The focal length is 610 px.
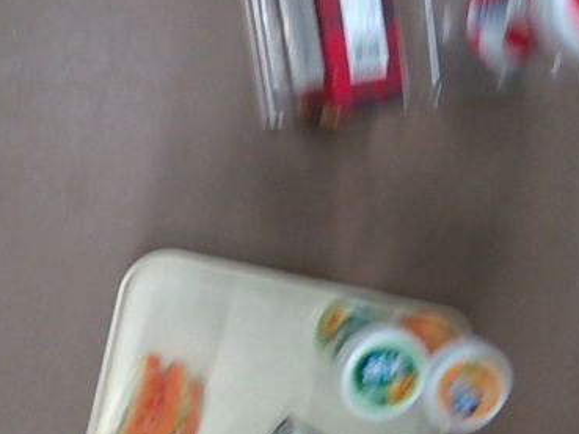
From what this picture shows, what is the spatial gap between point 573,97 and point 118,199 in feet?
1.095

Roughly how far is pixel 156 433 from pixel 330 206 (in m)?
0.195

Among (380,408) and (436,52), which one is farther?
(436,52)

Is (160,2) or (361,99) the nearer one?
(361,99)

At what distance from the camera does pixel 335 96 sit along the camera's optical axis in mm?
311

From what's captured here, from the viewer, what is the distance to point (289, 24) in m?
0.357

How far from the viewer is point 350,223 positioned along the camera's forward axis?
441 mm

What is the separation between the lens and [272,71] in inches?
16.24

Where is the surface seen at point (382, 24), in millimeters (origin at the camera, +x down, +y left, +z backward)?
(-96, -46, -310)

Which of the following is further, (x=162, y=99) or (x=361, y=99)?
(x=162, y=99)

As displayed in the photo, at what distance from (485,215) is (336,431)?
199mm

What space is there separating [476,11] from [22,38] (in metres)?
0.274

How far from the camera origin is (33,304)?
1.339ft

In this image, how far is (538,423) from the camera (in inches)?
19.55

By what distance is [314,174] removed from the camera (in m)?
0.430

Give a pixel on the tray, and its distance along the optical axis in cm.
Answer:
[146, 320], 42.2 cm

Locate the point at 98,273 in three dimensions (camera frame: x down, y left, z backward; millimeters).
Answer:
(40, 134, -413)

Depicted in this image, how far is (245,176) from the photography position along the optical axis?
1.383ft
